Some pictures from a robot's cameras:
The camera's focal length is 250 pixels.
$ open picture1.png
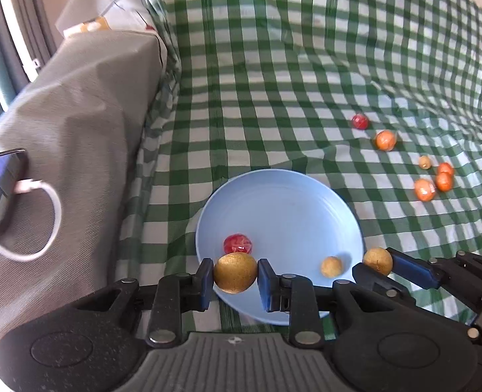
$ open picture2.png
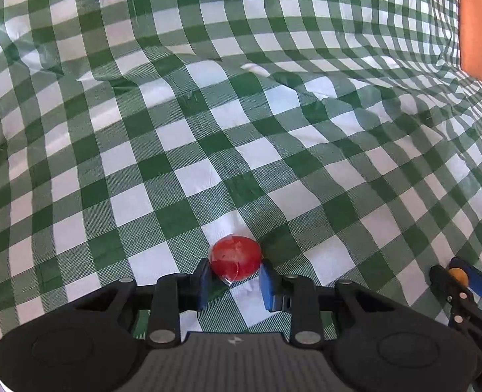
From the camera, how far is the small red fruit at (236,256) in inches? 5.6 inches
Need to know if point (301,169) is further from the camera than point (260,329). yes
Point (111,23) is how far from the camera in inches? 8.3 inches
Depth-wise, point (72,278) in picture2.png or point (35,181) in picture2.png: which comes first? point (72,278) in picture2.png
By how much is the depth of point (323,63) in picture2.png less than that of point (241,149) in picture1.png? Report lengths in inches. 3.3 inches
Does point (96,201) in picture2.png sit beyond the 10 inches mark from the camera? no
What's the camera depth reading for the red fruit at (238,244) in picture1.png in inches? 10.4 inches
